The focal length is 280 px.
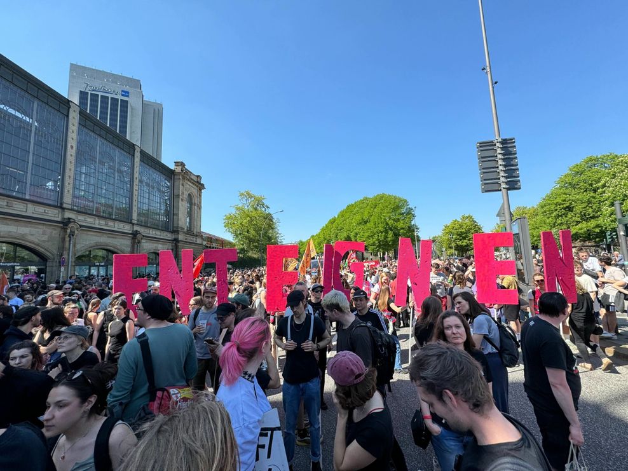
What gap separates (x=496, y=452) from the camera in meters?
1.12

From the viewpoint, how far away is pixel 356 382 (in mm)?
1668

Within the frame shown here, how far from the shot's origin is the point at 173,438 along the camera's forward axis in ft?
2.86

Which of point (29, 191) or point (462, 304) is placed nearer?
point (462, 304)

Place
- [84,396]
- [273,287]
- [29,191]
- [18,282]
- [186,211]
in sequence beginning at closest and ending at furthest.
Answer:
[84,396], [273,287], [18,282], [29,191], [186,211]

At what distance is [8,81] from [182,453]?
33.8 meters

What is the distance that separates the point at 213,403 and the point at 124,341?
4.33 m

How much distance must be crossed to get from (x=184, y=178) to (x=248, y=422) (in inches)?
2131

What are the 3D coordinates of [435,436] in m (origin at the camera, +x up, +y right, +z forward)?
(-1.68, 1.01, 2.33)

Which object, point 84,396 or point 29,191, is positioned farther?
point 29,191

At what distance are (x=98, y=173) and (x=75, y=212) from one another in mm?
6502

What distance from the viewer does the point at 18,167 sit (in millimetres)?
22641

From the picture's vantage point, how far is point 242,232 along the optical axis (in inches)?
1841

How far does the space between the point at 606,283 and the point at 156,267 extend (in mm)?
43764

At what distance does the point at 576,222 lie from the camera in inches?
1257

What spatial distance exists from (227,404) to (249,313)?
1.85m

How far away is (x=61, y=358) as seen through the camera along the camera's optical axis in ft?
9.69

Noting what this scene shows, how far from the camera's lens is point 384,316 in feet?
23.0

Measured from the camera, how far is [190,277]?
20.4 feet

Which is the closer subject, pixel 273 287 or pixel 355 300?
pixel 355 300

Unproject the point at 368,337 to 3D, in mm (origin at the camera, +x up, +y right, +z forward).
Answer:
(-1024, 544, 2799)

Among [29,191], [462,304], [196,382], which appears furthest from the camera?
[29,191]

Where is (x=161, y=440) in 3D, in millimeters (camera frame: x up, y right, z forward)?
(-634, -474, 867)
